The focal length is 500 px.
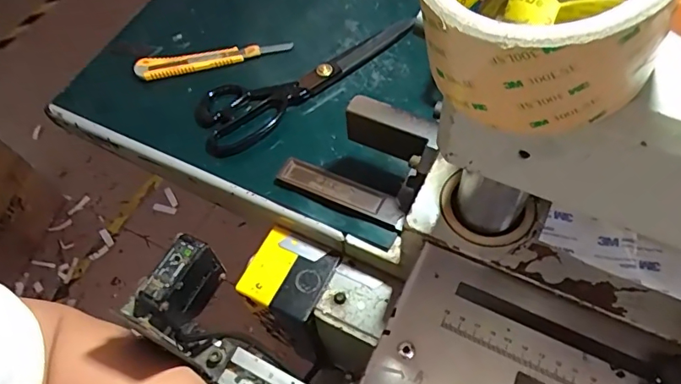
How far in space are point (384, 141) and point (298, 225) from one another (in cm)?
11.9

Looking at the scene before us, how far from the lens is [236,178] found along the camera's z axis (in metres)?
0.463

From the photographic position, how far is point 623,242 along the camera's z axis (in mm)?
328

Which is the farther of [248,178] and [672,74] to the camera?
[248,178]

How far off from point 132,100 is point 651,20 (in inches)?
23.20

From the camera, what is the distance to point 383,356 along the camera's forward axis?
0.307 m

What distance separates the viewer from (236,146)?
47.9cm

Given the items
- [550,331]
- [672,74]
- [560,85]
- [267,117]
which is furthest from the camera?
[267,117]

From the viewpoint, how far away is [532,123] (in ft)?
0.644

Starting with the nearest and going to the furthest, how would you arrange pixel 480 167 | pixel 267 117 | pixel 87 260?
1. pixel 480 167
2. pixel 267 117
3. pixel 87 260

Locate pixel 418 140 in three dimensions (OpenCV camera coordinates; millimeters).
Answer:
(59, -39, 377)

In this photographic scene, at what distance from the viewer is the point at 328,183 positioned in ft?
1.448

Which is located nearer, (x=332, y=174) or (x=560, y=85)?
(x=560, y=85)

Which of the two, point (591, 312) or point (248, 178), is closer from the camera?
point (591, 312)

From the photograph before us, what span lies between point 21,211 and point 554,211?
159.2 cm

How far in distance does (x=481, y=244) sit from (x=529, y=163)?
109mm

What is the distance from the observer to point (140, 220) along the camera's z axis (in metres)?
1.580

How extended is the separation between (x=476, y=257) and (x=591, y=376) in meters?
0.095

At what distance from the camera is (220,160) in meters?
0.476

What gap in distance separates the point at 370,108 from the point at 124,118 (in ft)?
1.370

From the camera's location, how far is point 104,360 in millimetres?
303

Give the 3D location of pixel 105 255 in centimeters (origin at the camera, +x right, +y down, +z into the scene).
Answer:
(-71.8, 19.2, 152.3)

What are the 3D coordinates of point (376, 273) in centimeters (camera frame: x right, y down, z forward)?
(3.1, 7.1, 43.2)
